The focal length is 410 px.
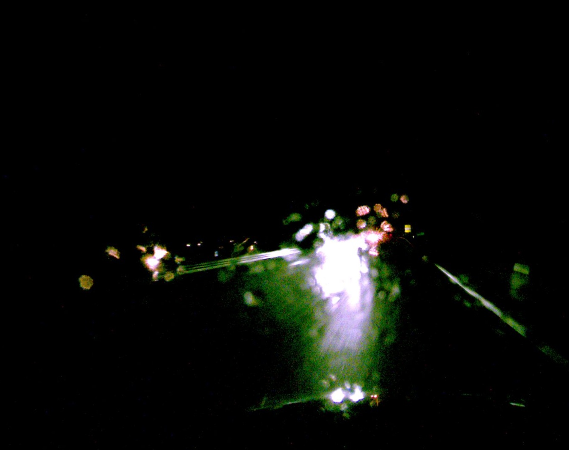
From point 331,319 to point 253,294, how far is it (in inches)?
164

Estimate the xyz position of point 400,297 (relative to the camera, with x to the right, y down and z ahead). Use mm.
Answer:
(2683, 1693, 9391)

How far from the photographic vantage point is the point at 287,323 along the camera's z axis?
723 centimetres

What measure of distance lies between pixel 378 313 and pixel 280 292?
4.12m

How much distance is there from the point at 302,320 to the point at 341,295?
2.98 m

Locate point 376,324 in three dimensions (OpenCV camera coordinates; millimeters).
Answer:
(1503, 1652, 6714)

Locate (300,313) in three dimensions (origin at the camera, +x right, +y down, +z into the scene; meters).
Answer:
(0.29, 1.68, 8.01)

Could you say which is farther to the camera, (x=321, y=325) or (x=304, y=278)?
(x=304, y=278)

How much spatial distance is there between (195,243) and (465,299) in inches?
313

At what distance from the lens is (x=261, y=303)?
31.5ft

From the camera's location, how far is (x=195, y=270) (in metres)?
13.2

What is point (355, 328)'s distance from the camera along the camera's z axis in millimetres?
6569

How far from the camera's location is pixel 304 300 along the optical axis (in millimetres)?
9492

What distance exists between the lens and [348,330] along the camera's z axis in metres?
6.53

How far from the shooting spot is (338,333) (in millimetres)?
6500

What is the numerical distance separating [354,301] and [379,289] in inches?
78.8

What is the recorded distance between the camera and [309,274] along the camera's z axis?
16293 mm

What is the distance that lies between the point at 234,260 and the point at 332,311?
888cm

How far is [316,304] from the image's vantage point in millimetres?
9274
